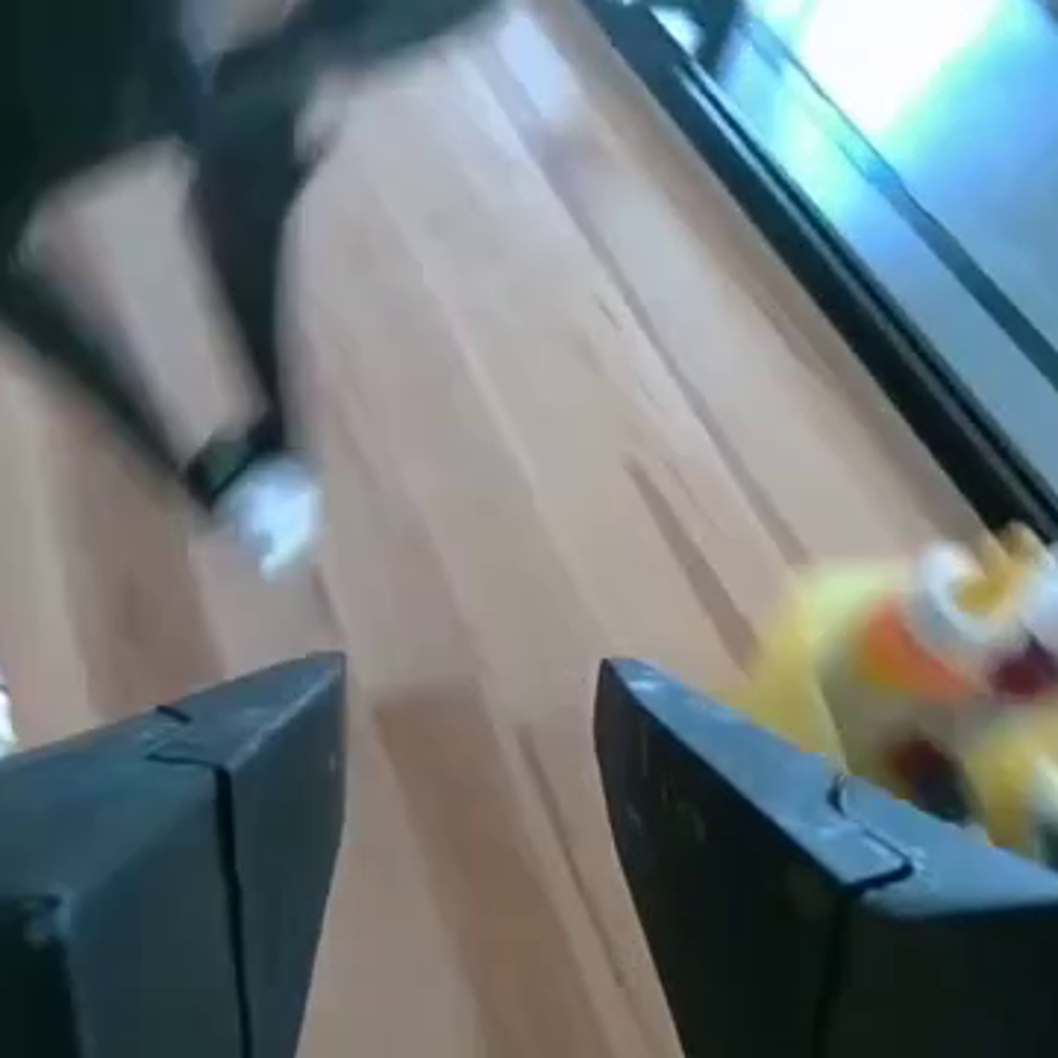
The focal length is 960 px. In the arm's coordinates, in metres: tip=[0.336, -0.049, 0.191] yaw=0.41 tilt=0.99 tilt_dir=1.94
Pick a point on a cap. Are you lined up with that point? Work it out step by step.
Cap: at (274, 521)
Where the gripper would land if lowered vertically: (386, 1013)
Error right in the image ≈ -0.035 m
Error up in the image ≈ 0.087 m
Image right, in the arm's axes = (cos(yaw), sin(yaw)) = (cos(0.41), sin(0.41)) = (0.917, 0.399)
Image up, in the arm's axes = (-sin(yaw), cos(yaw)) = (-0.399, 0.917)
Move = error right · image right + error up · image up = -0.035 · (0.917, 0.399) + 0.087 · (-0.399, 0.917) = (-0.067, 0.066) m
Target = tip + move = (0.336, -0.049) + (-0.067, 0.066) = (0.269, 0.017) m
Distance to move = √((-0.067)² + 0.066²) = 0.094 m
Lined up (within 0.02 m)? 0.094 ≥ 0.02, so no
